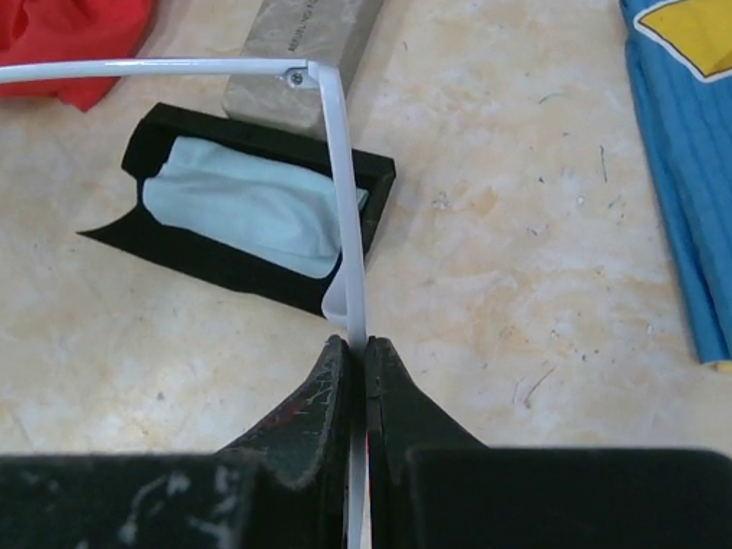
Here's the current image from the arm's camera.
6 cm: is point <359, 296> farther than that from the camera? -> Yes.
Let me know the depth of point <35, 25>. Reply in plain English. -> The z-distance from the camera to point <35, 25> is 36.2 cm.
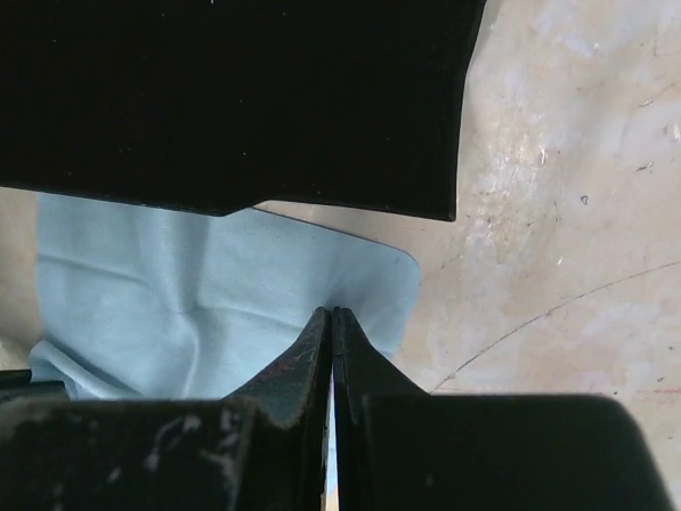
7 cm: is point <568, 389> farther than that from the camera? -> Yes.
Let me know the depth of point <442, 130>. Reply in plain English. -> The z-distance from the camera to point <442, 130> is 11.3 cm.
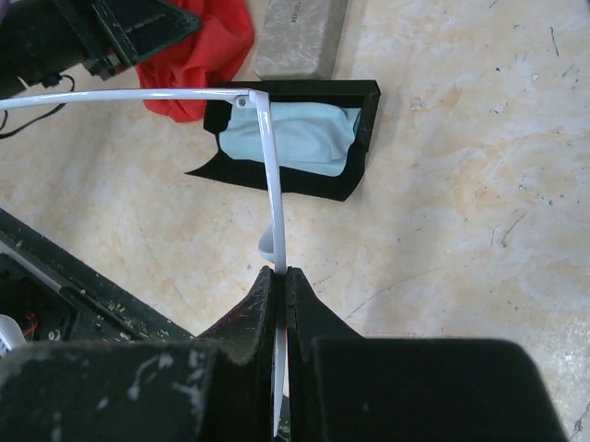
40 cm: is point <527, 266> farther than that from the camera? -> No.
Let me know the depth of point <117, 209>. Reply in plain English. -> The z-distance from the camera to point <117, 209> is 43.0 cm.
